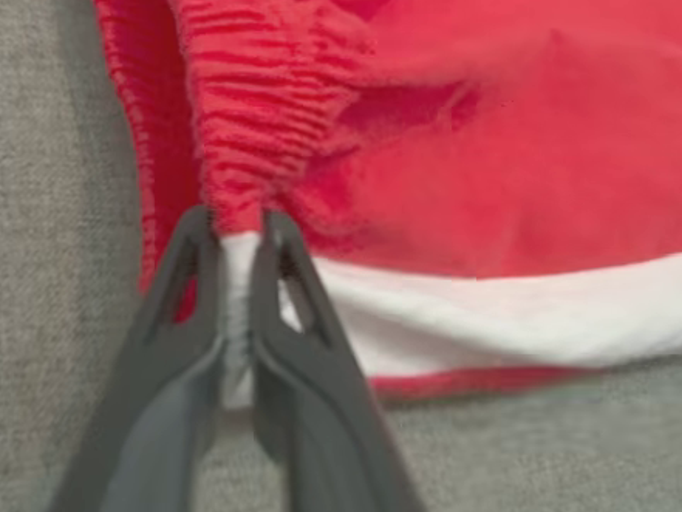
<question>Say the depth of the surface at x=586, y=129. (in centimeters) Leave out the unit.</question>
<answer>18.3</answer>
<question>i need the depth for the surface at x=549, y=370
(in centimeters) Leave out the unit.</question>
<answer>17.2</answer>
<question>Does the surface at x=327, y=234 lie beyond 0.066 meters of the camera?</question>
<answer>Yes.</answer>
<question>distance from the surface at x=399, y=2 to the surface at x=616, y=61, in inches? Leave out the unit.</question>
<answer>2.1</answer>
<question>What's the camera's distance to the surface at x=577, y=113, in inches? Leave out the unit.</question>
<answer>7.2</answer>
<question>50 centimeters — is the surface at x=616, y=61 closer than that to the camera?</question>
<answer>Yes.</answer>
